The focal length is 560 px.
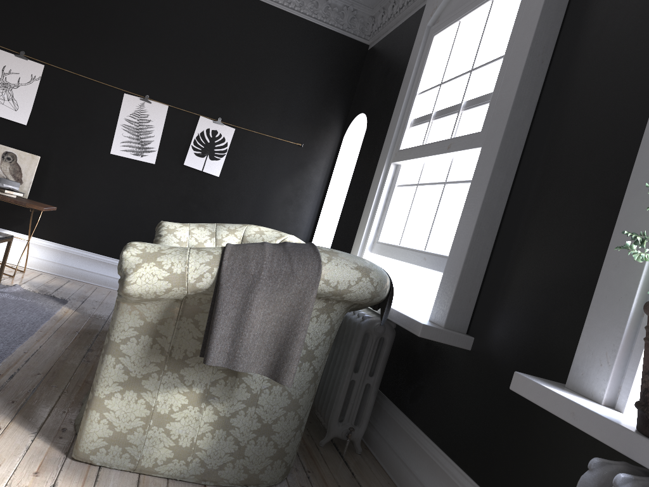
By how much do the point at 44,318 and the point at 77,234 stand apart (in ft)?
6.63

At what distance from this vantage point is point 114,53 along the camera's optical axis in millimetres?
5926

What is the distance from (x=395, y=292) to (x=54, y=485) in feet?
10.0

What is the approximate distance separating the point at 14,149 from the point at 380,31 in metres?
3.98

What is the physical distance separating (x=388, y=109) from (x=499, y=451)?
3.57m

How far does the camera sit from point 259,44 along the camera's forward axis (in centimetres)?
628

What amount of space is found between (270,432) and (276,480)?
277 millimetres

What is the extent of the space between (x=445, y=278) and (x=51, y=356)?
2.41m

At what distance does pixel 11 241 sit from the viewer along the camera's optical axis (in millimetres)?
3947

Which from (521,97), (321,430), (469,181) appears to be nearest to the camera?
(521,97)

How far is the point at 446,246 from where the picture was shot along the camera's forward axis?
3308 millimetres

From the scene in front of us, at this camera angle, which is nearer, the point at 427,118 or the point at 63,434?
the point at 63,434

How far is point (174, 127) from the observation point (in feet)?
20.2

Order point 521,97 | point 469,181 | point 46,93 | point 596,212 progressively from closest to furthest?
point 596,212 → point 521,97 → point 469,181 → point 46,93

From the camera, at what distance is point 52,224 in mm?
5934

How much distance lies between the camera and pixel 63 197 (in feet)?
19.5

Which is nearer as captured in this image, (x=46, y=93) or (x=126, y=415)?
(x=126, y=415)

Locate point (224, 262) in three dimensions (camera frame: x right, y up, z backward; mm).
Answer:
(-379, -28, -2122)

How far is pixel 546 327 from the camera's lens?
7.66 feet

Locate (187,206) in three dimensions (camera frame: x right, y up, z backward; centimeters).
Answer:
(-153, 54, -626)

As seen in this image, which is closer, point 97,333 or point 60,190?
point 97,333

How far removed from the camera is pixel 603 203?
87.5 inches

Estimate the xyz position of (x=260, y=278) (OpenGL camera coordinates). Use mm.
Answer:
(-246, -92, -2152)
